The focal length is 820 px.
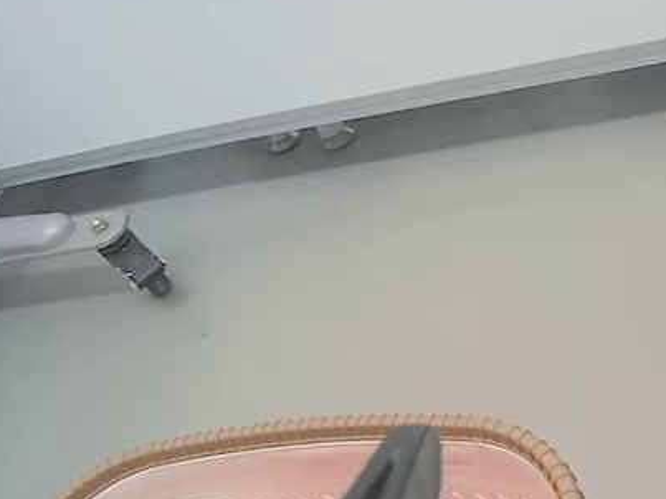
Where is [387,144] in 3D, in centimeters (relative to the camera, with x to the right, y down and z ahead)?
(5.8, -10.6, 87.8)

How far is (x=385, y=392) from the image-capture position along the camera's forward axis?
629 millimetres

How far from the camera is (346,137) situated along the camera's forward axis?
91.9 cm

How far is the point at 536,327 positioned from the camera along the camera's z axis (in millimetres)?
604

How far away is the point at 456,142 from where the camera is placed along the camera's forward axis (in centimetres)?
83.0

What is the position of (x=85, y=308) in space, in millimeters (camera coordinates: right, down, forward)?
(-235, 63, 897)

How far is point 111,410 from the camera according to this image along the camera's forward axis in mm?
761

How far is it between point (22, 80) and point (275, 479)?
581 mm

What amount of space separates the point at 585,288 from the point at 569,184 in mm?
132

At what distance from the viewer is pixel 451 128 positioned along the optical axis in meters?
0.852

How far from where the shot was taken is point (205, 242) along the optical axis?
2.917 feet

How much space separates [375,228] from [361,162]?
0.374 ft

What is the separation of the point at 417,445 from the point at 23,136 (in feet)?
2.991

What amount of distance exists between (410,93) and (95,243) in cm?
31.3

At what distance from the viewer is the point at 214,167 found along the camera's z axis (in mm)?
994

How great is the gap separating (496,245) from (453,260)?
0.039m

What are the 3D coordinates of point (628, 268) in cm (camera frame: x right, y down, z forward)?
(22.4, 1.1, 60.4)

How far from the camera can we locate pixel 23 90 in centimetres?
90.4
